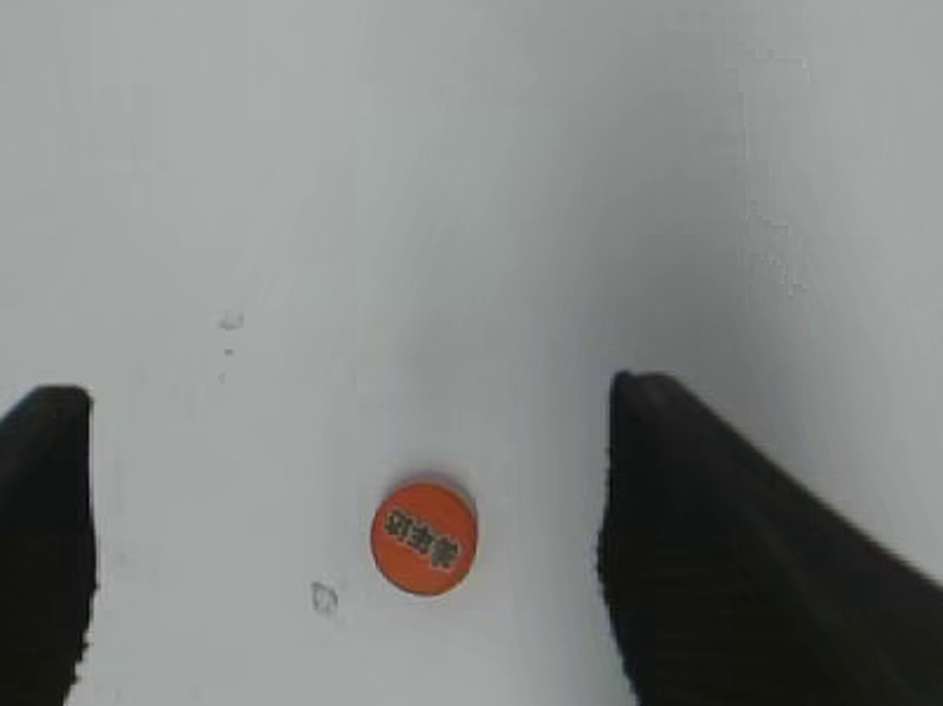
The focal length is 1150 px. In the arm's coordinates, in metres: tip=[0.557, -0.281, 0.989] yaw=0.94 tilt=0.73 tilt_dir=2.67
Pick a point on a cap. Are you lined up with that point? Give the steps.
Cap: pixel (425, 535)
Where the gripper would land if it went straight down: (438, 535)
Offset right in the picture: about -0.003 m
Offset up in the picture: about 0.000 m
Picture right, in the arm's axes = (cos(yaw), sin(yaw)) = (cos(0.94), sin(0.94)) = (0.590, 0.808)
Picture up, in the arm's axes = (-sin(yaw), cos(yaw)) = (-0.808, 0.590)
Move = offset right * picture right + offset up * picture up = -0.003 * (0.590, 0.808) + 0.000 * (-0.808, 0.590) = (-0.002, -0.002) m
Goal = tip + move = (0.557, -0.281) + (-0.002, -0.002) = (0.555, -0.283) m
Length of the move = sqrt((-0.002)^2 + (-0.002)^2) = 0.003 m
Lined up (within 0.02 m)? 0.003 < 0.02, so yes
